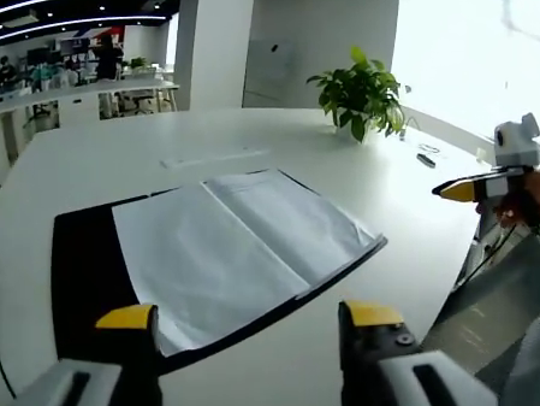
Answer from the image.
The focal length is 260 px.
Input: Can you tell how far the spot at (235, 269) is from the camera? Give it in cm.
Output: about 31 cm
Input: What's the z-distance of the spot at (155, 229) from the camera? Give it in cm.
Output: about 35 cm
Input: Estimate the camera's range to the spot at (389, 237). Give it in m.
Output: about 0.42 m
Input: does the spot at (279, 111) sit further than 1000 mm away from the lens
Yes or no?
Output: yes
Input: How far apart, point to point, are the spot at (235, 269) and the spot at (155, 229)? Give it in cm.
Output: about 14 cm
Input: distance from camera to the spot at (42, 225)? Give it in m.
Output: about 0.30 m
